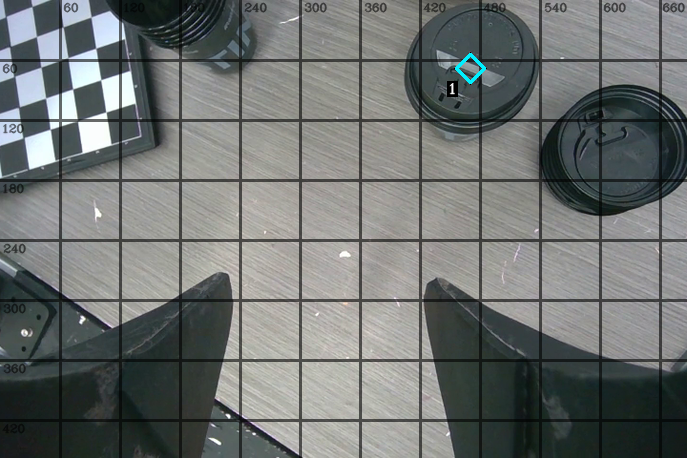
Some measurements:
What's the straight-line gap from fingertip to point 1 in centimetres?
20.5 cm.
